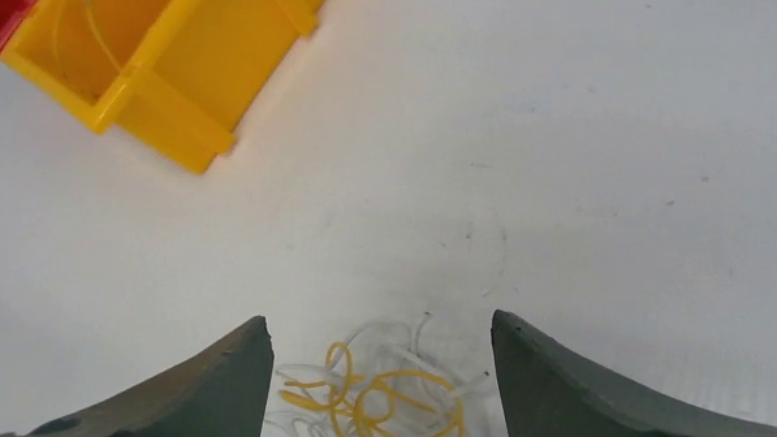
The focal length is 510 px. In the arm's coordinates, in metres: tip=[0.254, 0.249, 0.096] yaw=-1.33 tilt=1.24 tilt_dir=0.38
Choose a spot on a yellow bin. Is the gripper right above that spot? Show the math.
Yellow bin: pixel (155, 40)
Where the gripper would land: (457, 363)
Gap right in the image ≈ -0.121 m
Gap up in the image ≈ 0.149 m
Image right, in the arm's axes = (cos(yaw), sin(yaw)) = (cos(-1.33), sin(-1.33)) = (0.238, -0.971)
Image up, in the arm's axes = (-sin(yaw), cos(yaw)) = (0.971, 0.238)
Move = gap right · image right + gap up · image up = -0.121 · (0.238, -0.971) + 0.149 · (0.971, 0.238) = (0.116, 0.153) m
Goal = tip + move = (0.254, 0.249) + (0.116, 0.153) = (0.370, 0.402) m
Length of the move = √(0.116² + 0.153²) = 0.192 m
Lined up (within 0.02 m)? 0.192 ≥ 0.02, so no
